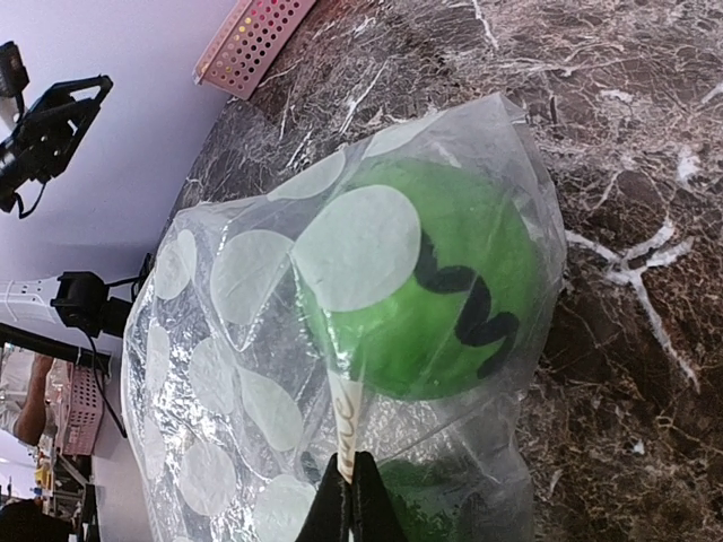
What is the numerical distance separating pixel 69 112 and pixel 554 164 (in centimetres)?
39.6

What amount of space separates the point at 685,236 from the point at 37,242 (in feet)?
2.967

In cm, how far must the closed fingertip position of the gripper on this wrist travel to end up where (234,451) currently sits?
5.2

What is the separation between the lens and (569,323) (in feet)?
0.404

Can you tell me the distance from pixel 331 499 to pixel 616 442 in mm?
94

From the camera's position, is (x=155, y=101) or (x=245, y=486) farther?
(x=155, y=101)

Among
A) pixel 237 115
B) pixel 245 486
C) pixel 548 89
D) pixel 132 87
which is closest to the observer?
pixel 245 486

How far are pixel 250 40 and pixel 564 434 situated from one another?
22.45 inches

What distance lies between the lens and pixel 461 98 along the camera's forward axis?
199 millimetres

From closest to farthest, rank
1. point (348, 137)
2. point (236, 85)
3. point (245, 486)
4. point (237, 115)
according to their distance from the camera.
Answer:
1. point (245, 486)
2. point (348, 137)
3. point (236, 85)
4. point (237, 115)

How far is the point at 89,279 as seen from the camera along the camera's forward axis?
50.5 centimetres

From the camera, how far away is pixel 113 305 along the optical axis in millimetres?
536

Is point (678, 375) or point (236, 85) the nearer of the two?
point (678, 375)

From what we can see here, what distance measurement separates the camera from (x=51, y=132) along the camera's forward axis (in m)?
0.281

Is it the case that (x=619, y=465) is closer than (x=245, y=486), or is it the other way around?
(x=619, y=465)

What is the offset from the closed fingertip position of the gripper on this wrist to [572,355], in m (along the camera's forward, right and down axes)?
(0.025, 0.077, -0.023)

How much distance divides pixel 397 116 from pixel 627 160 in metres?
0.153

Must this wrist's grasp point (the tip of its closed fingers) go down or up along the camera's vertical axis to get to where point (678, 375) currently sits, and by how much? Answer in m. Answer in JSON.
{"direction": "up", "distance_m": 0.019}

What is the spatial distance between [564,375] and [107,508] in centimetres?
78.6

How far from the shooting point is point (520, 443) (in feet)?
0.399

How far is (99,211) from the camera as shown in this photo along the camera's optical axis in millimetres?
655

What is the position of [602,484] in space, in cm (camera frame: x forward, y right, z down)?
(9.4, 8.2, 6.9)

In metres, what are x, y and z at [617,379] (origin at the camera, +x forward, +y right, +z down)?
(0.104, 0.088, 0.036)

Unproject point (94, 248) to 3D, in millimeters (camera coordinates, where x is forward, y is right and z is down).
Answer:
(676, -530, -47)

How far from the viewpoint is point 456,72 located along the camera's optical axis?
0.682 ft

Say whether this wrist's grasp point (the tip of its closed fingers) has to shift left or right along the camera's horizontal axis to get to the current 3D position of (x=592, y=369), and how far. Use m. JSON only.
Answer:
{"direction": "right", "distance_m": 0.082}

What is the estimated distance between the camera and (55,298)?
46.9 centimetres
